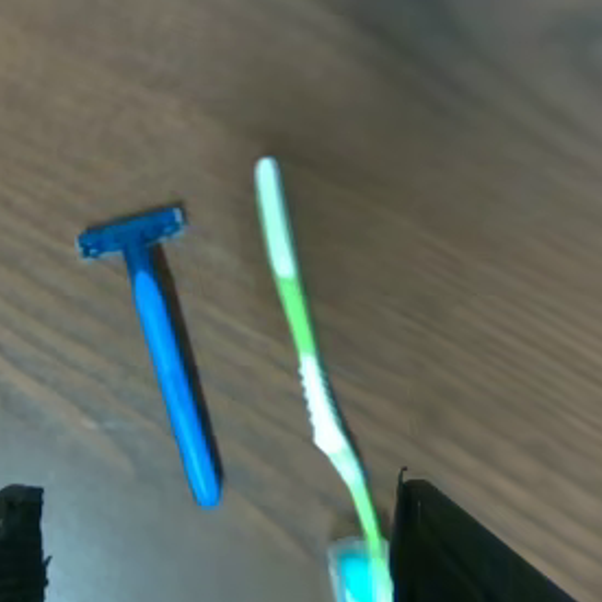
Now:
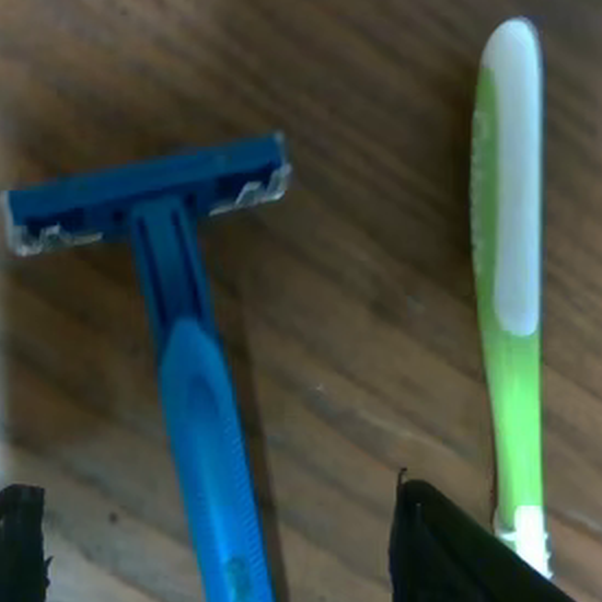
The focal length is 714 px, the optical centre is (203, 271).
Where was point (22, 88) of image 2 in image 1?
[83, 204]
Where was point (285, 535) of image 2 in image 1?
[204, 385]
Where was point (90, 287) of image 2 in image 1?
[111, 277]
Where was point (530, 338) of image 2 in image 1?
[293, 280]
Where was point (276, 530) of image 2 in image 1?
[199, 383]
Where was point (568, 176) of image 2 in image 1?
[312, 218]
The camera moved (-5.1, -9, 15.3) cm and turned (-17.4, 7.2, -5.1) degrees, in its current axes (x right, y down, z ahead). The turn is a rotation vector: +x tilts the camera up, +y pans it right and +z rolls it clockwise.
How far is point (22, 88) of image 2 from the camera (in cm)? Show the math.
In image 1: (83, 204)
Lens distortion: small
With the camera's turn undone = (83, 204) rotated by (17.4, -7.2, 5.1) degrees = (-9, -51)
Parallax in y = -51 - 88 = -139 px
Pixels from centre = -51 - 271 = -322 px
Depth = (focal length · move down - pixels from centre · move ahead) / parallax = (714 · (-9) - (-322) · 15.3) / (-139) = (-6426 - (-4926.6)) / (-139) = -1499.4 / (-139) = 10.8 cm
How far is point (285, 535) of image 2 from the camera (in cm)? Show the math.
In image 1: (204, 385)
Lens distortion: small
With the camera's turn undone = (204, 385) rotated by (17.4, -7.2, 5.1) degrees = (113, 162)
Parallax in y = 162 - 535 = -373 px
Pixels from centre = 162 - 271 = -109 px
Depth = (focal length · move down - pixels from centre · move ahead) / parallax = (714 · (-9) - (-109) · 15.3) / (-373) = (-6426 - (-1667.7)) / (-373) = -4758.3 / (-373) = 12.8 cm
